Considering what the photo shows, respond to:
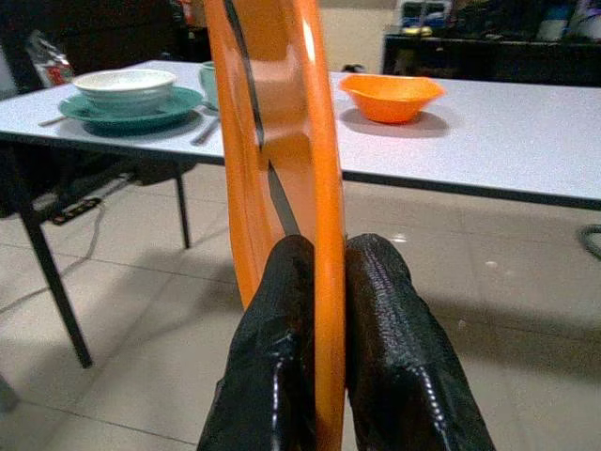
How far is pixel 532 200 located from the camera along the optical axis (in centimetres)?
44.7

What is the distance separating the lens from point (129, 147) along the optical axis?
20.84 inches

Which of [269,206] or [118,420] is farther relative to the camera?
[118,420]

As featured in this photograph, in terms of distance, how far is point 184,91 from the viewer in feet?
2.22

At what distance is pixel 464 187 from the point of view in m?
0.46

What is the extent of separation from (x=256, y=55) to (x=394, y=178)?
345 mm

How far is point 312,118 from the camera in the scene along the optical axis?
2.66 inches

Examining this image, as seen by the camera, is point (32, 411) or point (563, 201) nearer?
point (563, 201)

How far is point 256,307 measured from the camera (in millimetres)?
71

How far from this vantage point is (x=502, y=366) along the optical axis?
39.76 inches

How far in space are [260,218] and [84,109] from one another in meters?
0.56

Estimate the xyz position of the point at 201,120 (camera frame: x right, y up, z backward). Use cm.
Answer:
(-16.2, 16.7, -63.8)

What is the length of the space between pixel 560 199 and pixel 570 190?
0.02 meters

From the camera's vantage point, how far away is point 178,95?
67.2 cm

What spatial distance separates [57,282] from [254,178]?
0.89 m

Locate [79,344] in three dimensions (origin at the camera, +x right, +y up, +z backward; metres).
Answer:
(-0.550, -0.311, -0.960)

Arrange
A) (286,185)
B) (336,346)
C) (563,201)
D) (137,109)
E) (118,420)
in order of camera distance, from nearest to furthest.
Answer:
(336,346)
(286,185)
(563,201)
(137,109)
(118,420)

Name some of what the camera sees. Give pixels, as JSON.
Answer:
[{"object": "plate", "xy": [282, 132]}]
